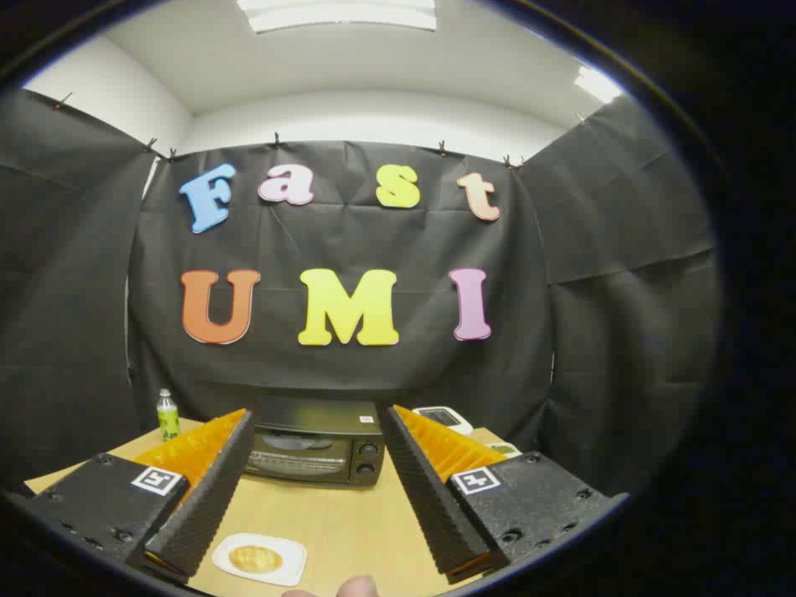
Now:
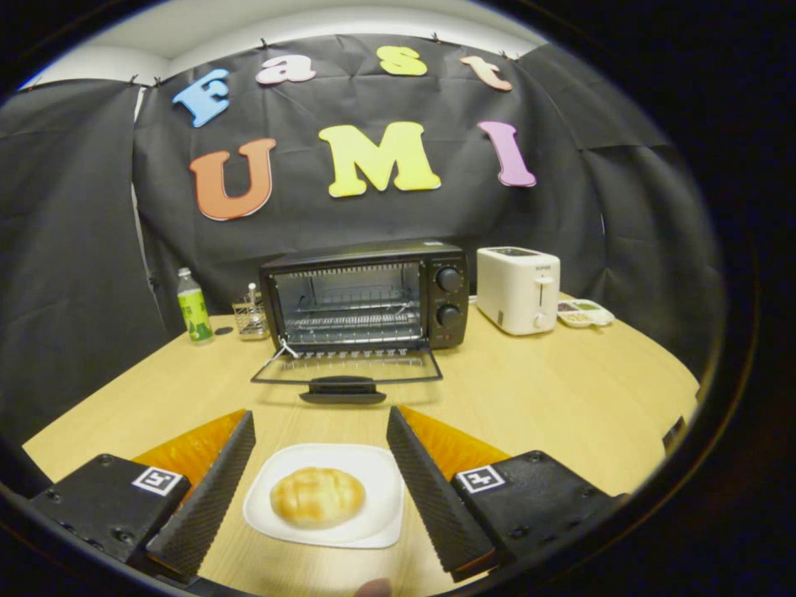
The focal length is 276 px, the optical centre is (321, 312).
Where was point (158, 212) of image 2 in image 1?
[146, 314]
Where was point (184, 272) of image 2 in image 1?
[165, 393]
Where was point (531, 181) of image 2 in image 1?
[485, 333]
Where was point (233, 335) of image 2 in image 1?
hidden
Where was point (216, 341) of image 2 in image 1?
hidden
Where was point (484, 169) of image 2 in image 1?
[443, 324]
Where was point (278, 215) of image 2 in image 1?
[250, 349]
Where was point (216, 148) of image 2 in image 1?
[207, 266]
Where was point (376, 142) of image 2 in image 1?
[349, 292]
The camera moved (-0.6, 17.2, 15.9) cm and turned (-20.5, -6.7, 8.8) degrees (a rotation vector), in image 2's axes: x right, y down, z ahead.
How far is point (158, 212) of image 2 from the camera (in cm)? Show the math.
Match in image 1: (146, 314)
Lens distortion: too large to triangulate
Depth by eye ≈ 79.2 cm
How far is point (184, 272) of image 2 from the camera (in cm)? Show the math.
Match in image 1: (165, 393)
Lens distortion: too large to triangulate
Depth by eye ≈ 57.4 cm
